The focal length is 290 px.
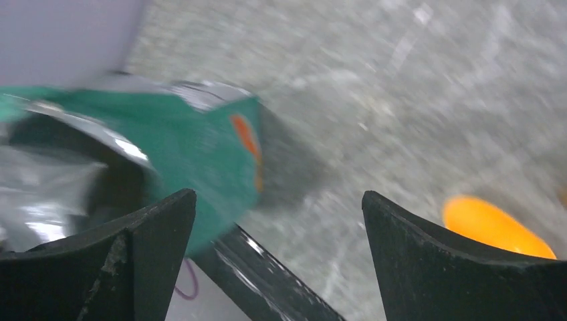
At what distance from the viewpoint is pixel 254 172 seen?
386 millimetres

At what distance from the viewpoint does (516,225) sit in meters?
0.305

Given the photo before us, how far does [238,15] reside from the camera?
0.501 meters

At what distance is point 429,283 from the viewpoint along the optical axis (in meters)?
0.078

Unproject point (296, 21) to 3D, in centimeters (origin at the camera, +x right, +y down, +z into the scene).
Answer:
(1.2, -21.6, 45.4)

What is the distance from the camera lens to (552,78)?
1.056ft

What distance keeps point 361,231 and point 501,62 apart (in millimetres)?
276

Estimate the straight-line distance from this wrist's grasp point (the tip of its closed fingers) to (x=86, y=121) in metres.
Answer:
0.138

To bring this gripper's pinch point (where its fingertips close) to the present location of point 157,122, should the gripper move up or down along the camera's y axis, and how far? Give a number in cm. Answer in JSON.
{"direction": "up", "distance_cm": 4.9}

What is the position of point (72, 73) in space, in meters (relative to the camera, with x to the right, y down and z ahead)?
(-0.448, -0.178, 0.595)

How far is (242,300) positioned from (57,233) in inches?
14.61

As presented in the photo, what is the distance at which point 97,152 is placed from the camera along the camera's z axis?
0.207m

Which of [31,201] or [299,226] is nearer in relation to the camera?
[31,201]

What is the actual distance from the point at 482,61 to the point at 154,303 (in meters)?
0.413

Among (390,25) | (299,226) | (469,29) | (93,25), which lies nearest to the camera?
(469,29)

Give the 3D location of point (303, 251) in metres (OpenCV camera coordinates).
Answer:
(0.024, 0.146, 0.457)

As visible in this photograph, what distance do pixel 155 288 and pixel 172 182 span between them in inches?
6.01

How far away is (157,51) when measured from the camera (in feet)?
1.930

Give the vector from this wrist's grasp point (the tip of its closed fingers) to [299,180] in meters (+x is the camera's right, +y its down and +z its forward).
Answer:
(0.022, 0.014, 0.308)

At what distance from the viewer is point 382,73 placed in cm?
40.0

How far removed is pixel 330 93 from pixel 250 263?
31.2cm

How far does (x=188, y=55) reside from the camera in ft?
1.813

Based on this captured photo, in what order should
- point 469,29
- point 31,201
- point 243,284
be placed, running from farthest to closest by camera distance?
1. point 243,284
2. point 469,29
3. point 31,201

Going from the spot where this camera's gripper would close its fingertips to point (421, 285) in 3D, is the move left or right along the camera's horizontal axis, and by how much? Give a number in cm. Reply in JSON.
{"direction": "right", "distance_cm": 4.4}

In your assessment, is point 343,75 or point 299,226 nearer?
point 343,75

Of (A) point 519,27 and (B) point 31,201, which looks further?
(A) point 519,27

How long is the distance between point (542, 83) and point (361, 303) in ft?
1.181
